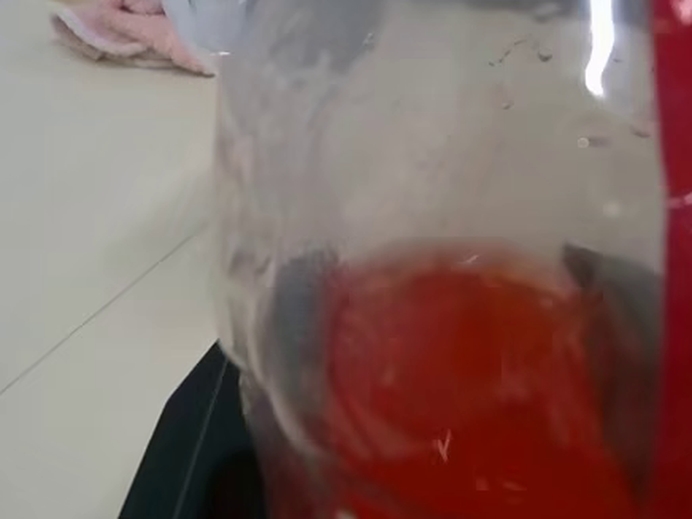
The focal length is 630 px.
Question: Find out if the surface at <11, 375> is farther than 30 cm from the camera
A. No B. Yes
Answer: A

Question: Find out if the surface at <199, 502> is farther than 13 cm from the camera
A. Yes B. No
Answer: B

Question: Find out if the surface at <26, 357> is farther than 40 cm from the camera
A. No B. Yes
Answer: A

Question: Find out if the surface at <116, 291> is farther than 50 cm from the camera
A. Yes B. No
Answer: B

